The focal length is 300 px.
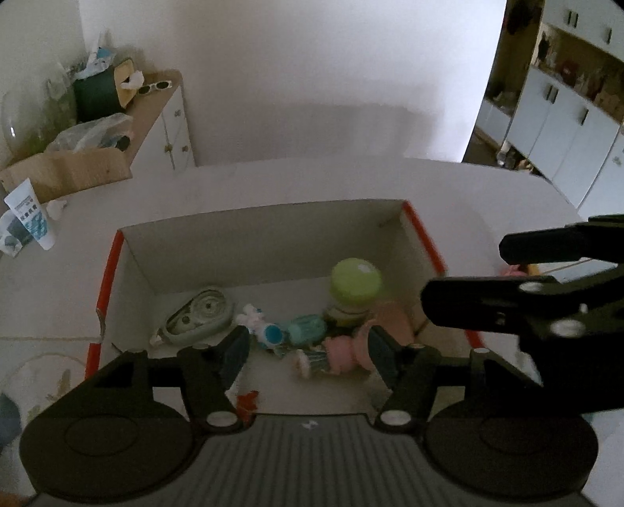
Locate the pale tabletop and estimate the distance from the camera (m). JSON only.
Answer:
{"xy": [241, 183], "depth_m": 0.447}

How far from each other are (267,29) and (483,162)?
2.128 meters

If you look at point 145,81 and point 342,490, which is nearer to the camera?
point 342,490

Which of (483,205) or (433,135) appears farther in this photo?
(433,135)

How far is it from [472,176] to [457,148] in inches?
37.12

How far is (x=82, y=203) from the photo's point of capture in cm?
40.9

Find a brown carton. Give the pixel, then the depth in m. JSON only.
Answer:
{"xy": [71, 171], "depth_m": 0.407}

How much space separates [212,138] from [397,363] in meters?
1.134

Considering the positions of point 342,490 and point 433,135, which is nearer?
point 342,490

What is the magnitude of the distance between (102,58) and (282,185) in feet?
2.280

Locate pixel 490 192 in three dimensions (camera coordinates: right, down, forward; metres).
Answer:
(0.345, -0.119, 0.490)

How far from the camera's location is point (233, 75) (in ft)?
2.871

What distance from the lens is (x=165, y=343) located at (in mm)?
263

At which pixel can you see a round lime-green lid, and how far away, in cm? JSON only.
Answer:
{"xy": [355, 280], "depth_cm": 23.8}

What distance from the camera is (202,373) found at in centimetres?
8.3

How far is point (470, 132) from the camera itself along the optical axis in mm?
1221

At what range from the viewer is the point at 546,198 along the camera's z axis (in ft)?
1.690

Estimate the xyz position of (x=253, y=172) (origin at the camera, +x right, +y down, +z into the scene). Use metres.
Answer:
(-0.096, -0.133, 0.468)

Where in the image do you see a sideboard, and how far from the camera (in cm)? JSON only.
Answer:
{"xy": [154, 116], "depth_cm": 60.8}

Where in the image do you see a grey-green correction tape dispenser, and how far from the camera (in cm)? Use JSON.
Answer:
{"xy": [200, 316], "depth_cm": 27.9}

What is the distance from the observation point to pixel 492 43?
85.3 centimetres

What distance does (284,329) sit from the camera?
275 millimetres

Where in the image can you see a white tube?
[32, 219]
